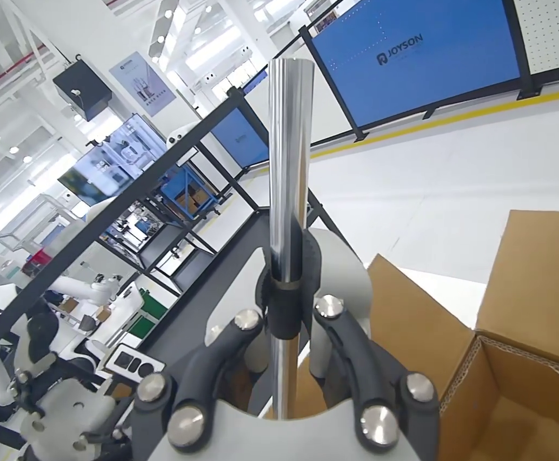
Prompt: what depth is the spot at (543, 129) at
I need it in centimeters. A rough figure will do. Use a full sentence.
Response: The depth of the spot at (543, 129) is 131 centimeters.

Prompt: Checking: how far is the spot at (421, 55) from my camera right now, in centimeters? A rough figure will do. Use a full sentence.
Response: Seen from the camera, the spot at (421, 55) lies at a depth of 188 centimeters.

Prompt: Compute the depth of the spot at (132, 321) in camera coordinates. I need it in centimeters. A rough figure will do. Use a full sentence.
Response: The distance between the lens and the spot at (132, 321) is 147 centimeters.

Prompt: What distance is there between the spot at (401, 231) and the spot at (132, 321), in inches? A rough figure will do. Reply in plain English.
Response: Straight-line distance, the spot at (401, 231) to the spot at (132, 321): 63 inches.

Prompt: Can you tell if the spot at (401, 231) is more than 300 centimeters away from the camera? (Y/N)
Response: N

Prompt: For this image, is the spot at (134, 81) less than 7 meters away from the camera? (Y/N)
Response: Y

